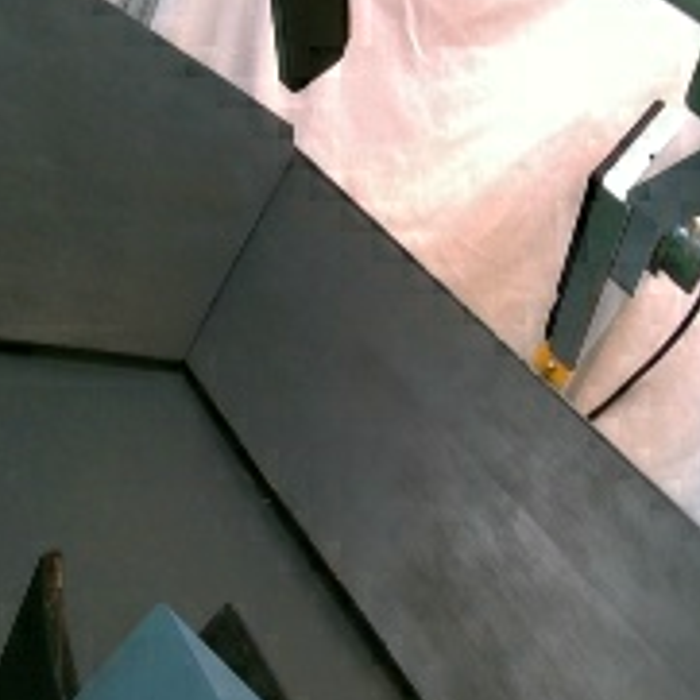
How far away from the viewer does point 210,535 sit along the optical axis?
377mm

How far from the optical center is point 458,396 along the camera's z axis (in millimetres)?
466

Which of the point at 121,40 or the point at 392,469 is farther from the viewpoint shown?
the point at 121,40

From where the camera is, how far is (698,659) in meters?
0.363

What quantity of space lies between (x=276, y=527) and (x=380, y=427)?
0.092 meters

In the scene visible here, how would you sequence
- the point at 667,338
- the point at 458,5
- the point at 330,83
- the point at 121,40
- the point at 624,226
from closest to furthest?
the point at 624,226, the point at 121,40, the point at 667,338, the point at 458,5, the point at 330,83

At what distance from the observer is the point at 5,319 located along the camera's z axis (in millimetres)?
384

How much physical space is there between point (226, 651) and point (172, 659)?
0.108 metres

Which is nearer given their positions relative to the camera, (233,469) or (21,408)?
(21,408)

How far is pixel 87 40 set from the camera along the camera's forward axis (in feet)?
1.443

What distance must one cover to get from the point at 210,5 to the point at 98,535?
697 mm

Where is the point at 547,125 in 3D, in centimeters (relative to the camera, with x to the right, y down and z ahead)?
(19.8, -16.9, 58.6)

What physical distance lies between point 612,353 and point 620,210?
47.2 cm

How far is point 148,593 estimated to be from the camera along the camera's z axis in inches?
12.50

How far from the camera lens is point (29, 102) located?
1.321 ft

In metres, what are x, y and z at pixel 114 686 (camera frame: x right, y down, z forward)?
(-0.064, 0.068, 0.172)

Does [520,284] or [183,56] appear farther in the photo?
[520,284]

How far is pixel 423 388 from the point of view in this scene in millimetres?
471

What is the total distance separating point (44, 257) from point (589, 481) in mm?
389

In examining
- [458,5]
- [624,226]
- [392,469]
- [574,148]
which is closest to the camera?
[624,226]

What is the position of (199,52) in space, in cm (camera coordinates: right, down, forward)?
(-21.4, -31.8, 85.5)

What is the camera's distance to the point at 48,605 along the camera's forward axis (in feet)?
0.631

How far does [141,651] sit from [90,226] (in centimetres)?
31.4
